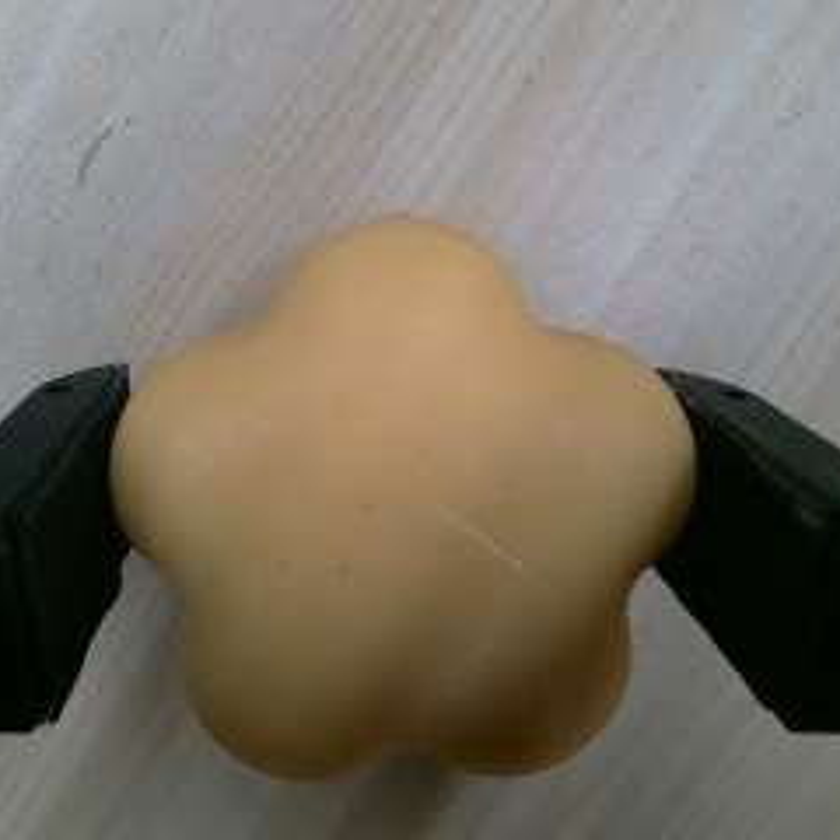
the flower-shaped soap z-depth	6.9 centimeters
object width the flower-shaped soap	5.5 centimeters
